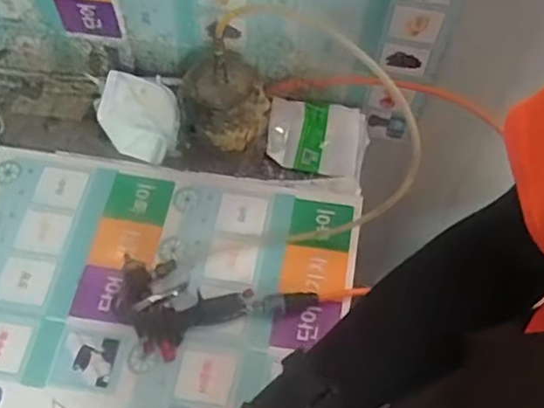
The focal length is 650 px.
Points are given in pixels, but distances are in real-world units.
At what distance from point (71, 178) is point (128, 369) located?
297 mm

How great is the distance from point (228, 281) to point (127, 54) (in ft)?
1.305

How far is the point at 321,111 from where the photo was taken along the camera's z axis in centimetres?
101.6

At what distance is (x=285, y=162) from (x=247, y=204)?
0.285 ft

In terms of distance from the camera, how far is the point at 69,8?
0.941m

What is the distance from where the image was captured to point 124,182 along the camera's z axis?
94.9 cm

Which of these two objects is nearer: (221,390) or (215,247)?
(221,390)

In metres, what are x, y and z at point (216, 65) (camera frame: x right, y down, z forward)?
(-0.070, -0.181, 0.848)

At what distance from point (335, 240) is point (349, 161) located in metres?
0.143

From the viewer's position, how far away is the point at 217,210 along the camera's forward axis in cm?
93.1

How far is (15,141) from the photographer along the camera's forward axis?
3.266 feet

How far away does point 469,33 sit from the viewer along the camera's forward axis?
87.2cm

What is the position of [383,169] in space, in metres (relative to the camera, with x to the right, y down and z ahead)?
(0.203, -0.064, 1.149)

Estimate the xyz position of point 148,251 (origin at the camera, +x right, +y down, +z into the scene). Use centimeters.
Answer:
(-16.8, 6.4, 90.9)

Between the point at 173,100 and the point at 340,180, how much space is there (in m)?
0.276

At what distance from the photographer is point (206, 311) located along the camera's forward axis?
0.844 m

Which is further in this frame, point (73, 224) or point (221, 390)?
point (73, 224)

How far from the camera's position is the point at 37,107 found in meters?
1.023

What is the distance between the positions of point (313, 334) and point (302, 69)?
402 mm

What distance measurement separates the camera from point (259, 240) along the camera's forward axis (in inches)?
35.58
